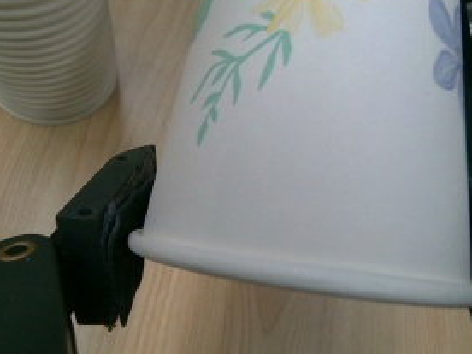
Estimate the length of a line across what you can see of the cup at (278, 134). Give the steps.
Actual size ~ 6.0 cm
Endpoints: (168, 134), (464, 134)
Apparent size = 464 - 168 = 296 px
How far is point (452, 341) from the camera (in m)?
0.21
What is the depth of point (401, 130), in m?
0.06
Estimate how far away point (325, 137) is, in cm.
6.3
